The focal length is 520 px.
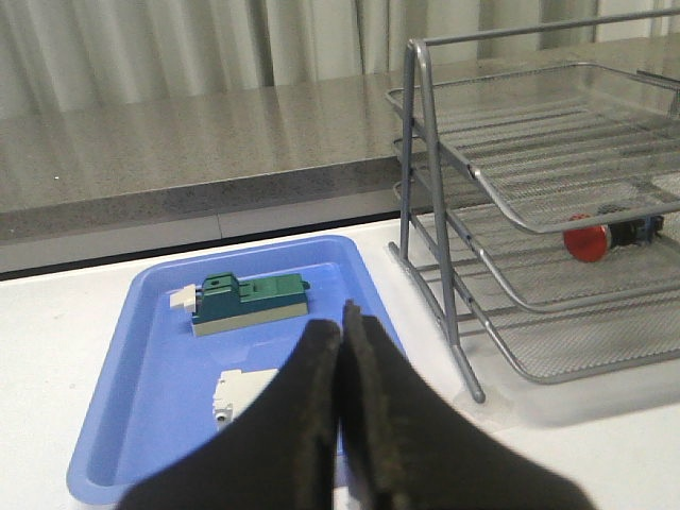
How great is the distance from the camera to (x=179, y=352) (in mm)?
531

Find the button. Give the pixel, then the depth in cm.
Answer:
(606, 235), 52.6 cm

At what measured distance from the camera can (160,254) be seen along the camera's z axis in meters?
0.735

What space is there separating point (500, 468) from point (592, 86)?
2.182 feet

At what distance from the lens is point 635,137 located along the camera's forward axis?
512 mm

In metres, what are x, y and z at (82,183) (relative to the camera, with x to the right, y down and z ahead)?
(-0.361, -0.067, 0.733)

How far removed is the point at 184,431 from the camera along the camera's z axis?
0.435 metres

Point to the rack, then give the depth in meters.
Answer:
(553, 181), 0.458 meters

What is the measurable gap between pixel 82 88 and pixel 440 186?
1034 mm

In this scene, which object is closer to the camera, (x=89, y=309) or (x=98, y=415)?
(x=98, y=415)

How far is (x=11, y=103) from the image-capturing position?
1176 mm

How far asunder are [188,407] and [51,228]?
0.369 m

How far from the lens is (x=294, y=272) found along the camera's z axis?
64.7 centimetres

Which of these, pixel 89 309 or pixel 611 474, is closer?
pixel 611 474

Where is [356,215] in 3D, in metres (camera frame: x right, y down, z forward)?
(0.022, -0.023, 0.747)

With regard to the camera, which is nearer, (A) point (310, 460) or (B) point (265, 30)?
(A) point (310, 460)

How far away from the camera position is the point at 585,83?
64.0 centimetres

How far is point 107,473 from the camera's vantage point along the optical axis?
393mm

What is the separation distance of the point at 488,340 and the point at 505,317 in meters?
0.028
